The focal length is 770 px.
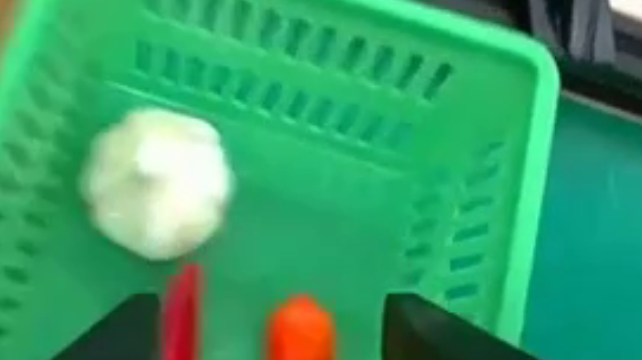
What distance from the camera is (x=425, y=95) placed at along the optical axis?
0.196 metres

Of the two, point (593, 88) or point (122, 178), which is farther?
point (593, 88)

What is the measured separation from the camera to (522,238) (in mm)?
164

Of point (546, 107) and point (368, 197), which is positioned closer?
point (546, 107)

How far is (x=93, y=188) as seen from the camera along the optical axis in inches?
7.21

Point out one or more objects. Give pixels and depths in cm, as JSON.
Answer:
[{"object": "green bin", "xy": [484, 195], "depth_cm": 18.1}]

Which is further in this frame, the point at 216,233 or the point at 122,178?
the point at 216,233

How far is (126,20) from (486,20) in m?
0.103

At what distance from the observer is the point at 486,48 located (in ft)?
0.578

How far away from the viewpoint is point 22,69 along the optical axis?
0.147 meters

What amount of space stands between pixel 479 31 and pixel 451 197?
42mm

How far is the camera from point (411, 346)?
4.04 inches

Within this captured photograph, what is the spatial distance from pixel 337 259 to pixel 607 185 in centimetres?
8.7

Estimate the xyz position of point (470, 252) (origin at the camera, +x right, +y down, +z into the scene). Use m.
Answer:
(0.033, 0.016, 0.179)

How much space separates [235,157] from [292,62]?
0.034 m

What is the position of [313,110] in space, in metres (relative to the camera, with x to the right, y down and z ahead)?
(-0.003, -0.018, 0.207)

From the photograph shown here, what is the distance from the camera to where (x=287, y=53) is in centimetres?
19.0

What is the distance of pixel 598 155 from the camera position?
0.241 meters
